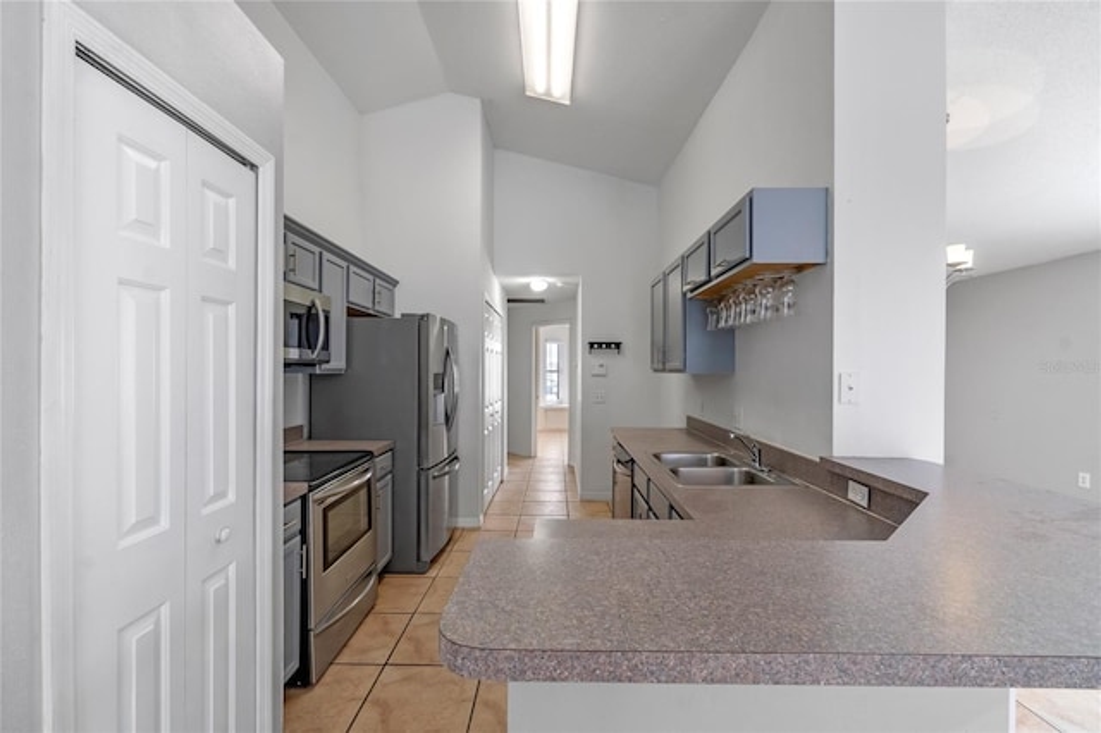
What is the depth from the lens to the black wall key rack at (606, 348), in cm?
531.2
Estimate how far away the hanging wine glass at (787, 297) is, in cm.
227.5
